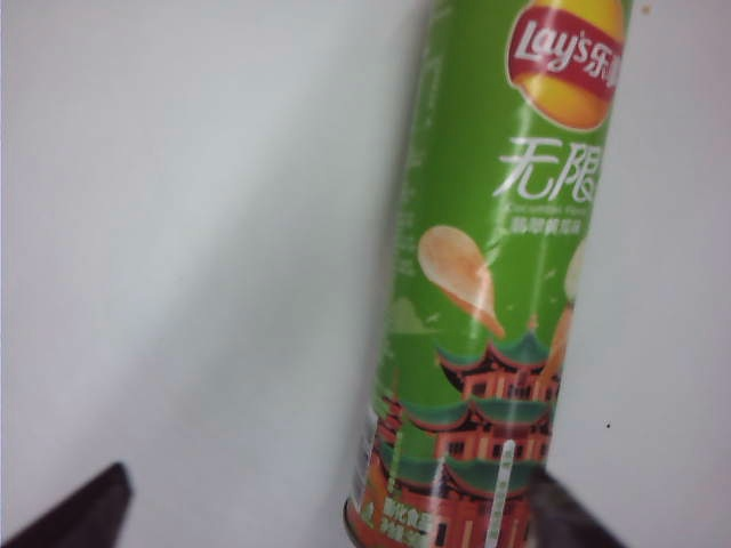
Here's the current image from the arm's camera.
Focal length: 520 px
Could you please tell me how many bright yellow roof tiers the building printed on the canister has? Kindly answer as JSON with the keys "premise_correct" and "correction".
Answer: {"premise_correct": false, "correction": "The roofs of the printed building are dark green or teal, not bright yellow; three main tiers can be seen."}
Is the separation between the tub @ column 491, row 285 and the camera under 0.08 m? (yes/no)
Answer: no
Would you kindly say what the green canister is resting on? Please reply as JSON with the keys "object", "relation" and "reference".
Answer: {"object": "green canister", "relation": "on", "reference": "plain white surface"}
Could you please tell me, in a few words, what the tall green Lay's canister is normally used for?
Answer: Holding potato crisps
